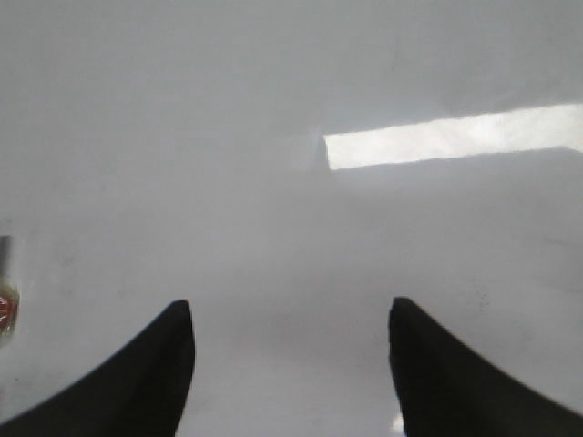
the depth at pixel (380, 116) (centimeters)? About 30.1 cm
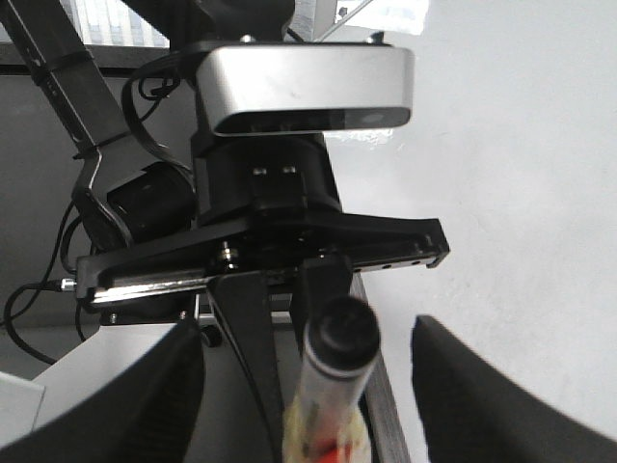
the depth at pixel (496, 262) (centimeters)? About 34.6 cm
